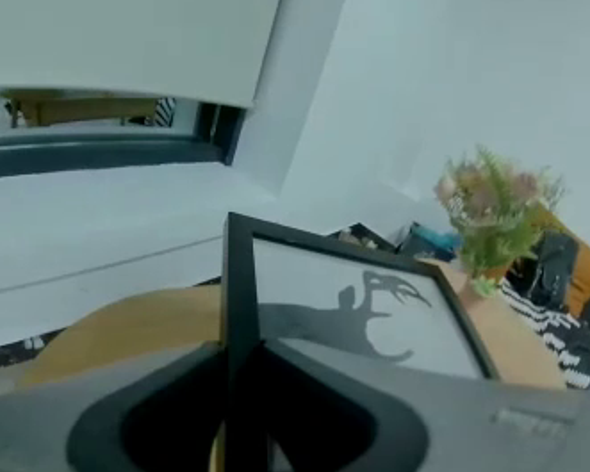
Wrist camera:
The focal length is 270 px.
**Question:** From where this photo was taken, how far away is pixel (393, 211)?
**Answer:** roughly 1.643 meters

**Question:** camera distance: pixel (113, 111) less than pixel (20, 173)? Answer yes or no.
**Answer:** no

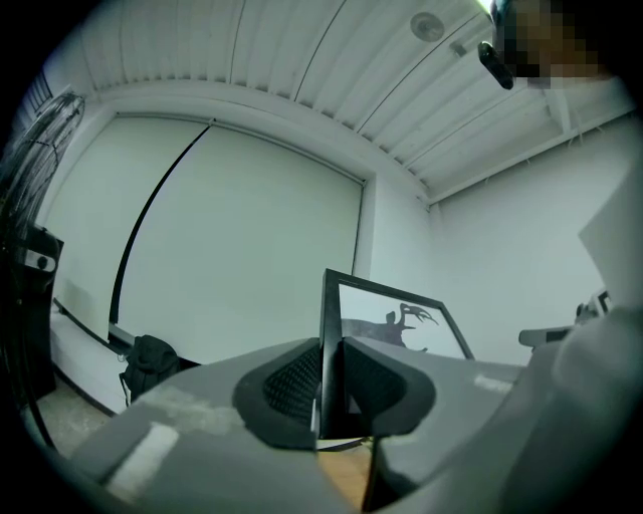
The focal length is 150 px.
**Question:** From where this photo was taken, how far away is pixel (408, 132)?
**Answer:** roughly 1.167 meters

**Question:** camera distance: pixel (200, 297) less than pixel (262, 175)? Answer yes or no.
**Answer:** yes

